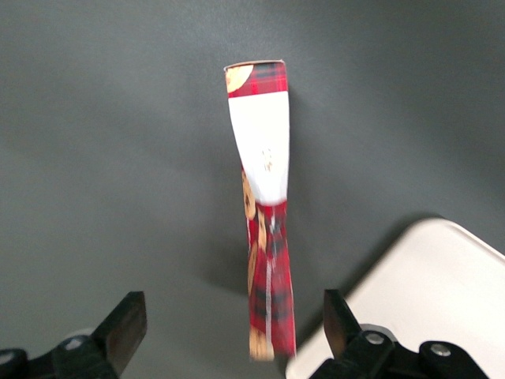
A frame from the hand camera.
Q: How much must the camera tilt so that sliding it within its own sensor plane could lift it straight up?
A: 73 degrees
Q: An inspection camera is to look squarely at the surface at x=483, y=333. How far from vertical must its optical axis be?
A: 2 degrees
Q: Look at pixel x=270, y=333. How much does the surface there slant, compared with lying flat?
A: 8 degrees
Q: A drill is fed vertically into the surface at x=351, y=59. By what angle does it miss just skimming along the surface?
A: 90 degrees
